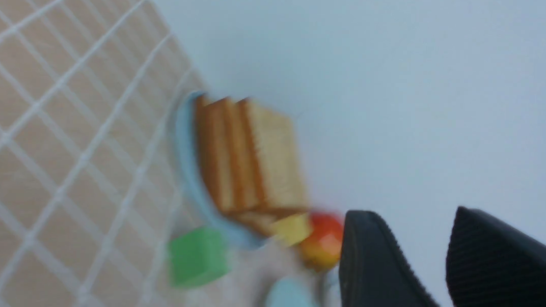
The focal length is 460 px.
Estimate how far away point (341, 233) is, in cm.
61.5
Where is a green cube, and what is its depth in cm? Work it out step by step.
Pixel: (198, 249)
Edges: (194, 229), (201, 285)
Size in pixels = √((201 - 194)² + (285 - 229)²) = 56 px
Actual size ≈ 4.3 cm
Distance = focal length × actual size / size in pixels = 460 × 4.3 / 56 = 35.3 cm
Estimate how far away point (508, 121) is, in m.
0.598
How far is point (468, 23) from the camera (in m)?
0.535
